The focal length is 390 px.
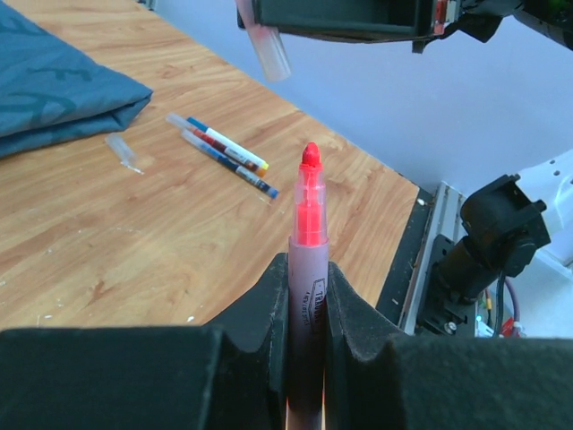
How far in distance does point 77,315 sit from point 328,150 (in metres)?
0.451

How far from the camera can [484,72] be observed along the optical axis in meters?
0.637

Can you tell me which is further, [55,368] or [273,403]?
[273,403]

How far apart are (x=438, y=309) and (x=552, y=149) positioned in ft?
1.375

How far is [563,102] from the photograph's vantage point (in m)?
0.607

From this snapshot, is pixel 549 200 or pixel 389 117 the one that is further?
pixel 389 117

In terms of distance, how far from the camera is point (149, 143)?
1.492ft

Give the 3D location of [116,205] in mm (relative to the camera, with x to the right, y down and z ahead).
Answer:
(-157, -9, 368)

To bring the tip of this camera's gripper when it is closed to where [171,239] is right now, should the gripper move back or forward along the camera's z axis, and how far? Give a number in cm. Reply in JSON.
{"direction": "forward", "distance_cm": 21.6}

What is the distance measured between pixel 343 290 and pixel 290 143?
509 millimetres

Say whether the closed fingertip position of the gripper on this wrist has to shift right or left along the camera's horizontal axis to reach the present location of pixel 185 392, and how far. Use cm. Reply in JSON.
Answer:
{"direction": "left", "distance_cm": 1.7}

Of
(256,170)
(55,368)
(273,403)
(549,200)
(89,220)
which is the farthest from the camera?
(256,170)

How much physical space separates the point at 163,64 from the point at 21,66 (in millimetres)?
237

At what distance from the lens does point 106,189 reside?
37.8 centimetres

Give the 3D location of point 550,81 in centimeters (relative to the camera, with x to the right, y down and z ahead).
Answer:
(43.2, -21.8, 60.3)

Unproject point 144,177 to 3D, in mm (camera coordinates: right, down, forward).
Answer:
(-146, -38, 410)

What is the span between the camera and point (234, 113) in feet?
1.948

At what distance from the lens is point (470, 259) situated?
1.450ft

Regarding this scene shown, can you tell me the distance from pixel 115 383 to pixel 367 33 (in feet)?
0.586

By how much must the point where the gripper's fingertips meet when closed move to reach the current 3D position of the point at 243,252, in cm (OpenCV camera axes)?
(-5.1, 1.7, 24.2)

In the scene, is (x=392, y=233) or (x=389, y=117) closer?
(x=392, y=233)

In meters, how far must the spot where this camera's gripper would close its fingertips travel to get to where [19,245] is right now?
0.258

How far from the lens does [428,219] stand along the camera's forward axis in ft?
2.076

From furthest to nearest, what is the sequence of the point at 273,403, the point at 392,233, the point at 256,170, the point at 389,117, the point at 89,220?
the point at 389,117 > the point at 392,233 > the point at 256,170 > the point at 89,220 > the point at 273,403

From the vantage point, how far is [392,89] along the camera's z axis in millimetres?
713

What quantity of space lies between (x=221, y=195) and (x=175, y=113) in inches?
6.40

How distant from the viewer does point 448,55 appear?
0.650 meters
